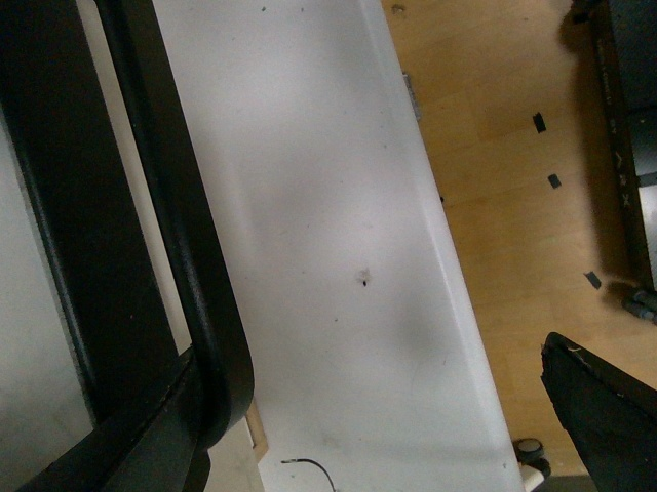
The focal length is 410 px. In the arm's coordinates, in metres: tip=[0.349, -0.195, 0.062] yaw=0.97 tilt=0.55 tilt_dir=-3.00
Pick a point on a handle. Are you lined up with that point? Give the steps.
Handle: at (196, 257)
Spot straight below the gripper: (435, 263)
Offset right in the image ≈ -0.031 m
Offset up in the image ≈ 0.021 m
Image right, in the arm's axes = (cos(yaw), sin(yaw)) = (cos(0.97), sin(0.97)) = (0.565, 0.825)
Image up, in the arm's axes = (-sin(yaw), cos(yaw)) = (-0.825, 0.565)
Move = offset right × image right + offset up × image up = -0.031 × (0.565, 0.825) + 0.021 × (-0.825, 0.565) = (-0.035, -0.014) m
Goal = tip + move = (0.349, -0.195) + (-0.035, -0.014) = (0.314, -0.209) m
Distance to move = √((-0.035)² + (-0.014)²) = 0.038 m
Lined up (within 0.02 m)? 0.038 ≥ 0.02, so no
